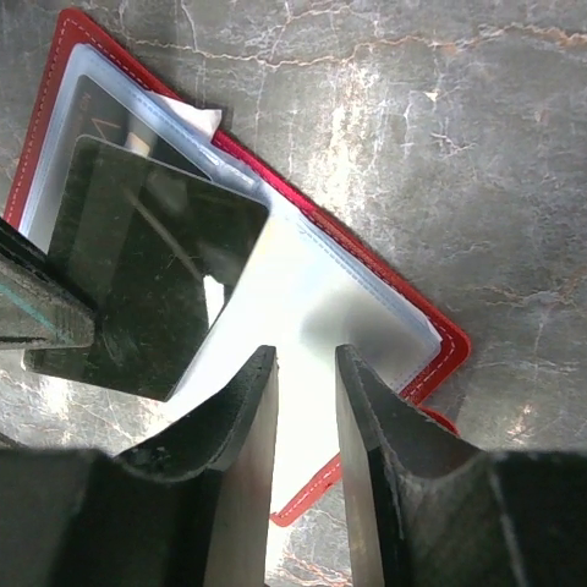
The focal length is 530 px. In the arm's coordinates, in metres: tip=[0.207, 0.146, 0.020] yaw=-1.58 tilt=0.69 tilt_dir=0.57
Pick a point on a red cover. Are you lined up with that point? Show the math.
Red cover: at (78, 31)
Where the gripper would land if lowered vertically: (327, 337)
Error right in the image ≈ -0.084 m
Error up in the image ≈ 0.090 m
Image right, in the arm's axes = (cos(yaw), sin(yaw)) = (cos(-1.58), sin(-1.58)) = (-0.009, -1.000)
Image up, in the arm's axes = (-sin(yaw), cos(yaw)) = (1.000, -0.009)
Move = error right * image right + error up * image up = -0.084 * (-0.009, -1.000) + 0.090 * (1.000, -0.009) = (0.091, 0.083) m
Target = tip + move = (0.207, 0.146) + (0.091, 0.083) = (0.298, 0.229) m
Length of the move = sqrt(0.091^2 + 0.083^2) = 0.123 m
Lined up (within 0.02 m)? 0.123 >= 0.02, so no
